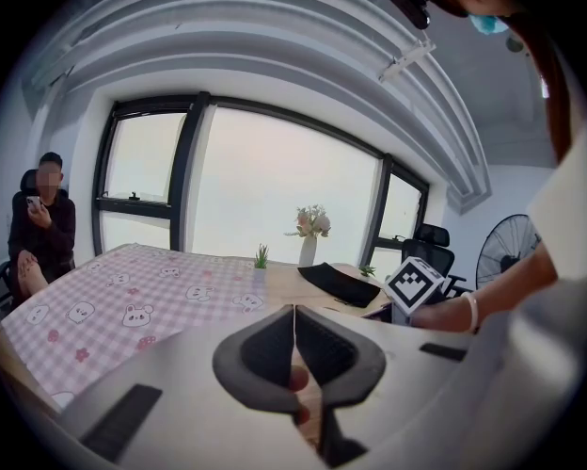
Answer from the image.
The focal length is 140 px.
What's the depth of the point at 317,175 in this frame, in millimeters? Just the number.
1124
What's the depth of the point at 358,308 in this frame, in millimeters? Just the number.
458
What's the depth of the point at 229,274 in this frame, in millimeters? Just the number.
537
